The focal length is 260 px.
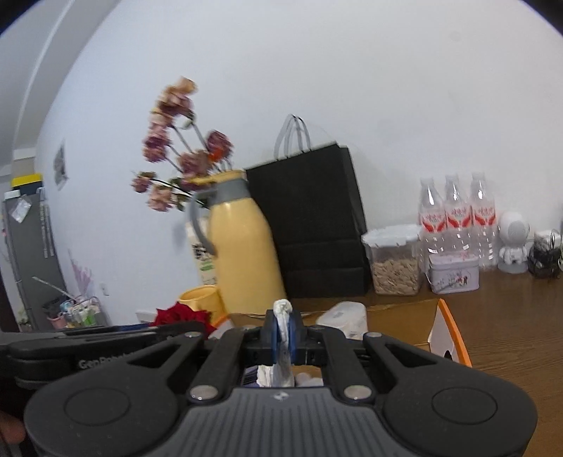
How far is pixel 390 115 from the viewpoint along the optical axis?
51.0 centimetres

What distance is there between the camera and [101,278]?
139.5cm

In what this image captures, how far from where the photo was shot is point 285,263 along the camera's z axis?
62.0 centimetres

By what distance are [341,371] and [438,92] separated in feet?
2.12

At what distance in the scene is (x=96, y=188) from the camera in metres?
1.17

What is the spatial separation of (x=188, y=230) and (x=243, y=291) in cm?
25.4

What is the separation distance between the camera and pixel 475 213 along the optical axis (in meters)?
0.45

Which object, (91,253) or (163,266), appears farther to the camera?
(91,253)

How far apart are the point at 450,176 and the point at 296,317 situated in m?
0.55

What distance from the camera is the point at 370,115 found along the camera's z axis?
530 mm

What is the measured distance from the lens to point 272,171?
0.58 metres

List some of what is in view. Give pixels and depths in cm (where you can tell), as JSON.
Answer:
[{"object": "rose", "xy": [183, 315]}, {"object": "box", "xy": [450, 334], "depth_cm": 22.6}, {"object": "white plastic bag", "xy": [282, 366]}]

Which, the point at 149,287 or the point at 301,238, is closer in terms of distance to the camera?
the point at 301,238

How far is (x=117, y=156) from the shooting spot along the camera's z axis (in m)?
1.01

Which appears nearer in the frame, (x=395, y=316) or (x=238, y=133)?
(x=395, y=316)

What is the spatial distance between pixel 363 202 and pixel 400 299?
0.25m

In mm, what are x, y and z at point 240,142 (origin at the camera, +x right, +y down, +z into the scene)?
(-122, -322, 703)

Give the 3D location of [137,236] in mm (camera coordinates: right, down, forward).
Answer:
(-662, -79, 1065)
